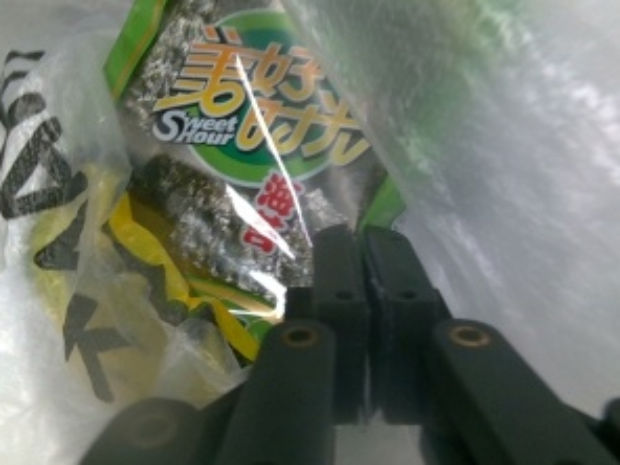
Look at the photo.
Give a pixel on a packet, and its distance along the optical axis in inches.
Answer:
(239, 122), 4.7 inches
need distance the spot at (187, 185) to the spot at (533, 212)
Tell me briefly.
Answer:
approx 3.6 inches
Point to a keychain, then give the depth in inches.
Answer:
I don't see the keychain anywhere in the frame.
